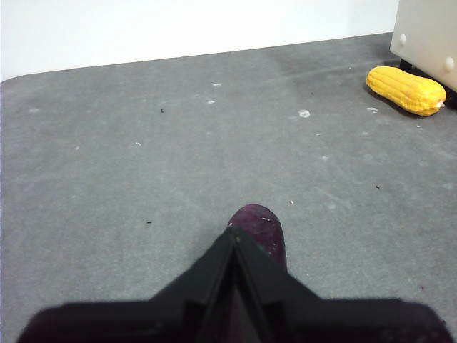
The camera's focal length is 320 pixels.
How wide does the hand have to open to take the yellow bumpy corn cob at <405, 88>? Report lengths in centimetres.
about 4.8cm
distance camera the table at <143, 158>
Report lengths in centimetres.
about 38.5cm
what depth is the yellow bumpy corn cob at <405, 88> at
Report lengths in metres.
about 0.417m
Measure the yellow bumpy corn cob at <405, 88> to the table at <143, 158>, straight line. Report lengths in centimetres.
about 34.0cm
